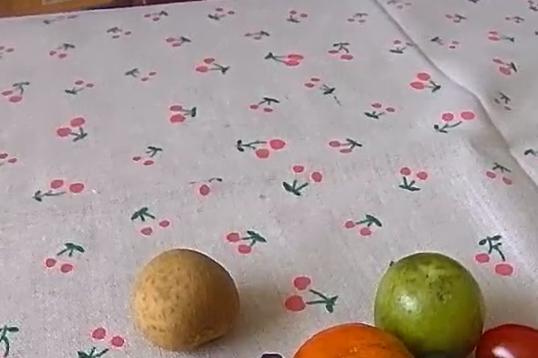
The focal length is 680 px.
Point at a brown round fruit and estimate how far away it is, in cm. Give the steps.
Location: (183, 299)
Endpoints: (133, 319), (233, 279)
Span in pixels = sqrt((233 - 133)^2 + (319 - 279)^2) = 108 px
True span ≈ 2.8 cm
Distance = focal length * true span / span in pixels = 680 * 2.8 / 108 = 17.6 cm
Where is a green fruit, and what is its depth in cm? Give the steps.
Location: (429, 303)
Endpoints: (373, 302), (484, 307)
Span in pixels = sqrt((484 - 373)^2 + (307 - 302)^2) = 111 px
True span ≈ 2.8 cm
Distance = focal length * true span / span in pixels = 680 * 2.8 / 111 = 17.2 cm
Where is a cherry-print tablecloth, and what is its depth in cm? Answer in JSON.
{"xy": [176, 142], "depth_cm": 25.4}
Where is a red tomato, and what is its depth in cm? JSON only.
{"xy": [525, 356], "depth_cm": 16.1}
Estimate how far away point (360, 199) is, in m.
0.24
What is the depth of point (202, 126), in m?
0.26
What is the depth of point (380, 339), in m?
0.14
